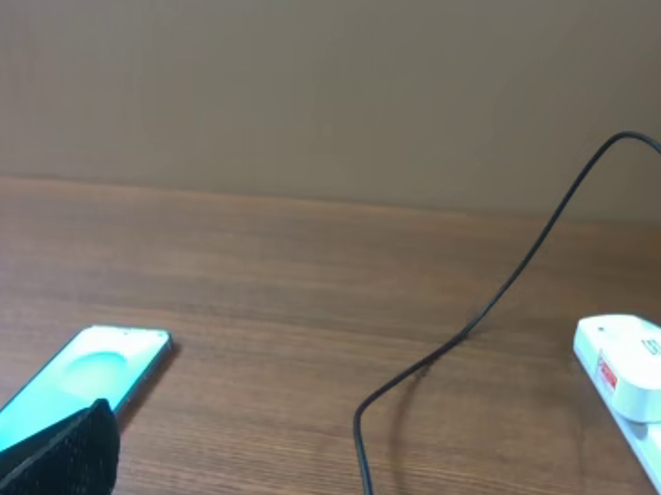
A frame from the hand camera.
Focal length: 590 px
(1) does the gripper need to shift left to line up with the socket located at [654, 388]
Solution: no
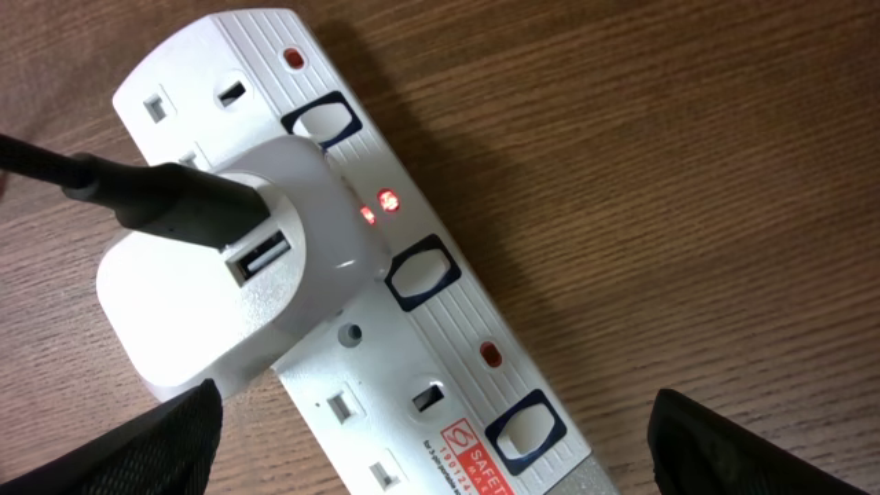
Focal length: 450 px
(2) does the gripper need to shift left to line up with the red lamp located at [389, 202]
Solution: yes
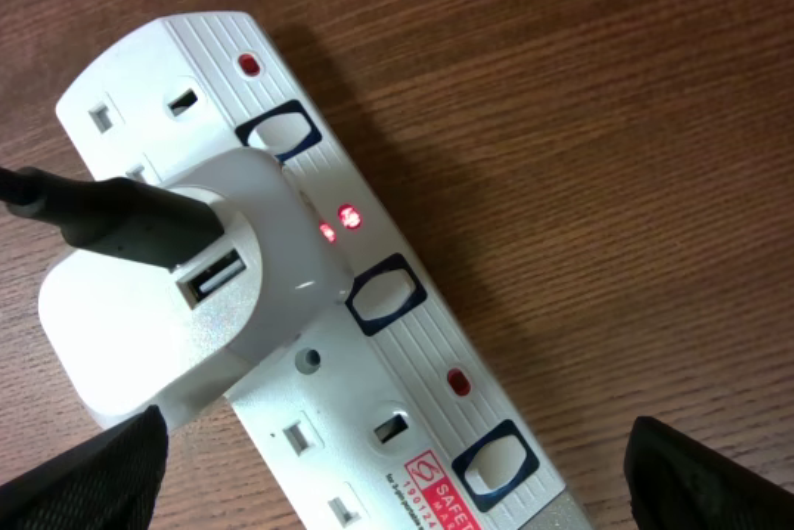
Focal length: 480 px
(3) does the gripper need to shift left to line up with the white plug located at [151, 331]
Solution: yes
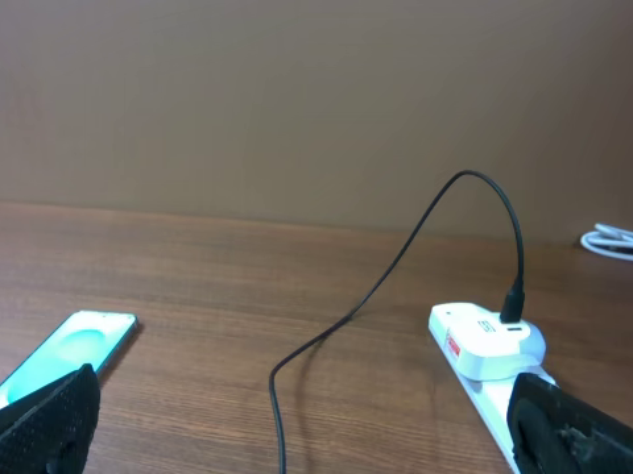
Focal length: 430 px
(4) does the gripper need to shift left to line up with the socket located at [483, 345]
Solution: no
